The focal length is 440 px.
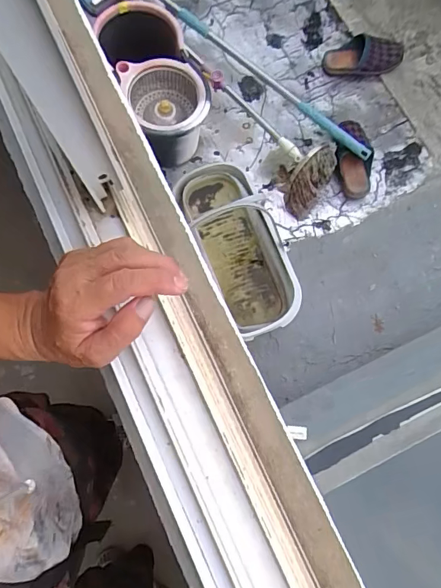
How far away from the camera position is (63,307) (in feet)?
0.988

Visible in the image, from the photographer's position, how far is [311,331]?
128.7 centimetres

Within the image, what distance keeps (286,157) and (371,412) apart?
2.589 feet

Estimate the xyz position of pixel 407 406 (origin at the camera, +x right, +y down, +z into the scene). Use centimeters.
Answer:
(47.7, 28.7, 111.9)

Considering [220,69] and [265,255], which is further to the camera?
[220,69]

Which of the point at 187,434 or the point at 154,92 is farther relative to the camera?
the point at 154,92

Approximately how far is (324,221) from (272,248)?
0.743ft

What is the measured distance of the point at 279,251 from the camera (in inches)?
47.66

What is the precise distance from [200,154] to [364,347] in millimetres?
780

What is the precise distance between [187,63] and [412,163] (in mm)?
776

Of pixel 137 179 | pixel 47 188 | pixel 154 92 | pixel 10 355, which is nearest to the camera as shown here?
pixel 10 355

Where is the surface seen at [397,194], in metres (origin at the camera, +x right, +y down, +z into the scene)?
(0.562, -0.317, 1.392)

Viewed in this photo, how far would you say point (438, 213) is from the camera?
1379mm

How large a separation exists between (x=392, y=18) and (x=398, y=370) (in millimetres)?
1229

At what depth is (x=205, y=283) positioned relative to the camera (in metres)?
0.458

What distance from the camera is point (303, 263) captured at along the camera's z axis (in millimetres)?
1330

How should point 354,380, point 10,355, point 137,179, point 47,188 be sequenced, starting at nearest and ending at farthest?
point 10,355
point 47,188
point 137,179
point 354,380

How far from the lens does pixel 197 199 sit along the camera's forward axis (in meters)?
1.320

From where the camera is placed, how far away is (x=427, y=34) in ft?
5.050

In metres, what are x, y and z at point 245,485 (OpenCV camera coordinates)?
(0.021, 0.162, 0.371)

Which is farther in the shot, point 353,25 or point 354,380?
point 353,25

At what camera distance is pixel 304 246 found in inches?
53.03

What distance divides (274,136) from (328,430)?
2.858 ft
